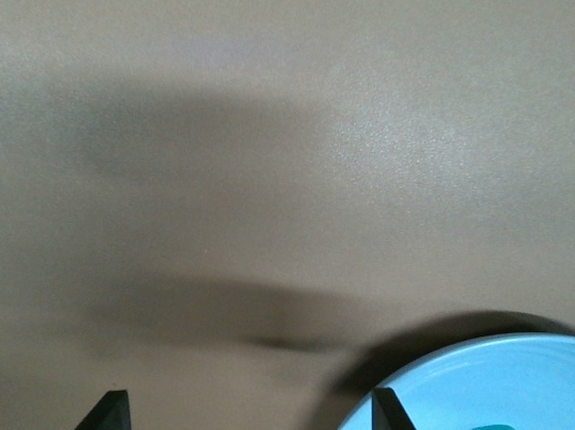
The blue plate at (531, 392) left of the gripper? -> no
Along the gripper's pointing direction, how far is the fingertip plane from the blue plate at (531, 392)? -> approximately 0.04m
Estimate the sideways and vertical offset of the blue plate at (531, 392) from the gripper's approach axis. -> right: 0.14m, then down: 0.02m
